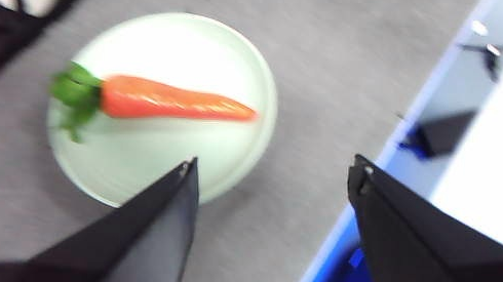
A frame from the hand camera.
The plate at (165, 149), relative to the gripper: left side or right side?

left

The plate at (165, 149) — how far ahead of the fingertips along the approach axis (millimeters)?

266 mm

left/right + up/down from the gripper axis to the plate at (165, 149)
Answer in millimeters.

102 mm left, then 142 mm down

